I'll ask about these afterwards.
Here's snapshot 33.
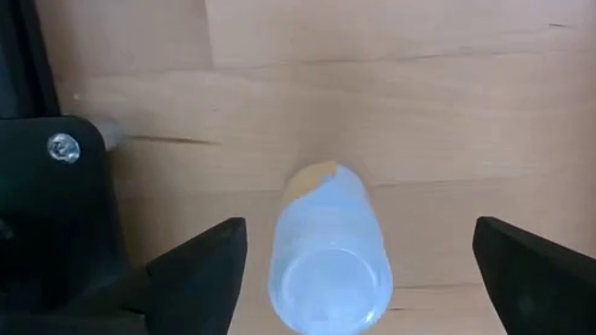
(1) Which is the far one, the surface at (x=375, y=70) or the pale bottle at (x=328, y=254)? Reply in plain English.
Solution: The surface at (x=375, y=70) is further away.
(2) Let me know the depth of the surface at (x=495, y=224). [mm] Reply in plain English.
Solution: It's about 94 mm away.
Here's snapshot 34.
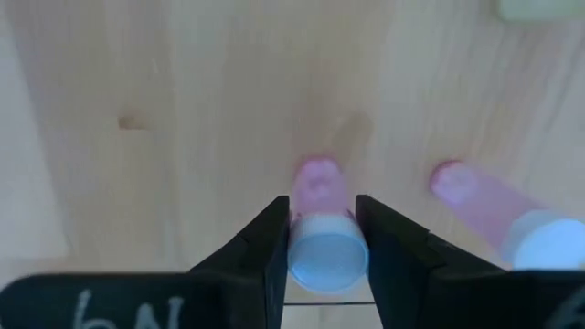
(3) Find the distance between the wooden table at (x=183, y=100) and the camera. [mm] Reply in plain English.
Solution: The depth is 133 mm.
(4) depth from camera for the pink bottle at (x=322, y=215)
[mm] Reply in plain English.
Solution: 89 mm or so.
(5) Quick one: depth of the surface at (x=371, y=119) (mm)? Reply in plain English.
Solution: It's about 142 mm away.
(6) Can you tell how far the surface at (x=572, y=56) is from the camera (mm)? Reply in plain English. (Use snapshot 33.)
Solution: About 135 mm from the camera.
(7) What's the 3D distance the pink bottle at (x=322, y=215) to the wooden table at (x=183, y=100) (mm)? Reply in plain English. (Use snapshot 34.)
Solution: Around 84 mm, point to point.
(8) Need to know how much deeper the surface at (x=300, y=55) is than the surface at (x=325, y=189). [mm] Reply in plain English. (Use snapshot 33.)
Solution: Roughly 20 mm farther from the camera.
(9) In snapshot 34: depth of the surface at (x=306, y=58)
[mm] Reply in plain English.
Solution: That's 130 mm.
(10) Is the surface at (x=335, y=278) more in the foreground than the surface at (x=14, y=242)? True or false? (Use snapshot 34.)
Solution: true
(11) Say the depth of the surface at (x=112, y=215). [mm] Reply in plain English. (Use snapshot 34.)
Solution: Approximately 153 mm.
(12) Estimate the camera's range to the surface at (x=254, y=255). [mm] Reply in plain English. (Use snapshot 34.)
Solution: Somewhere near 66 mm.
